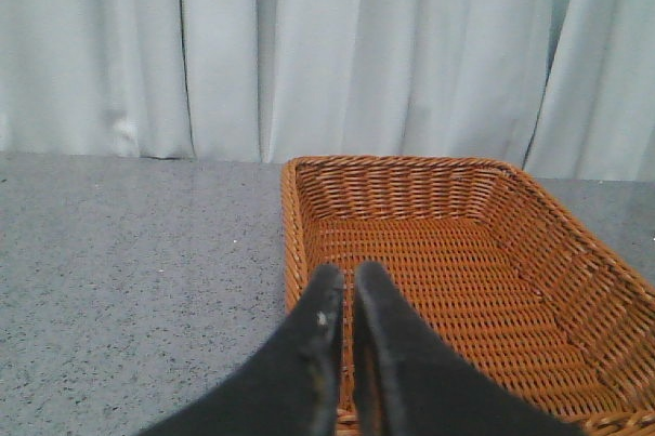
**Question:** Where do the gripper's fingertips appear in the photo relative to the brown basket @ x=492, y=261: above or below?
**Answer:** Below.

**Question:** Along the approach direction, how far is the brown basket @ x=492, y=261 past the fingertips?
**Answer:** 31.9 cm.

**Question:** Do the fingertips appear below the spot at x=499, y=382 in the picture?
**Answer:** No.

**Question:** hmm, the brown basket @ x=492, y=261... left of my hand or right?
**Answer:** Right.

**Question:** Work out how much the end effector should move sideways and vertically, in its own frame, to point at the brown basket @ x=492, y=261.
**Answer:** 13.4 cm right, then 16.6 cm down.

